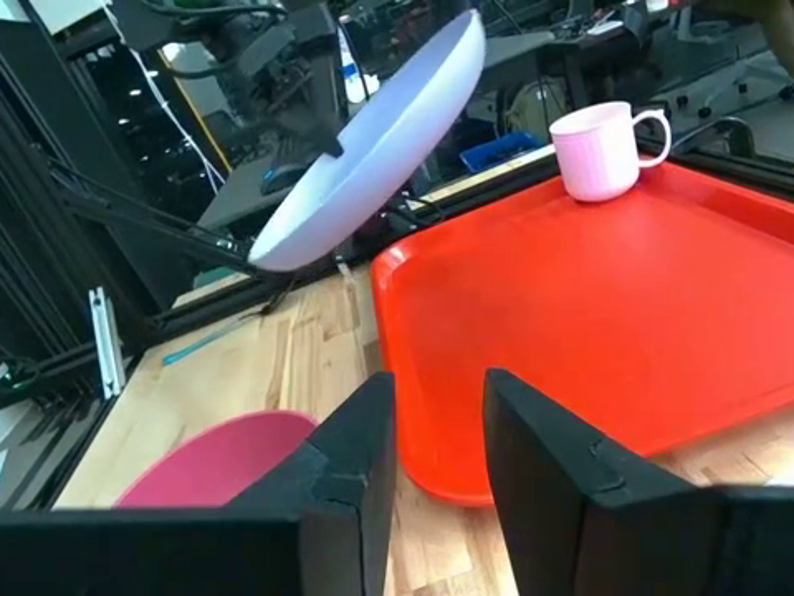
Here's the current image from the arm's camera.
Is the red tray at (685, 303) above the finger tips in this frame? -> Yes.
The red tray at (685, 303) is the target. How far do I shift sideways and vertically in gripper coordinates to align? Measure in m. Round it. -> You'd move 0.22 m to the right and 0.09 m down.
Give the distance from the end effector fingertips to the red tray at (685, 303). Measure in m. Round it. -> My estimate: 0.37 m.
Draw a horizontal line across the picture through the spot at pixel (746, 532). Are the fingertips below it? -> No.
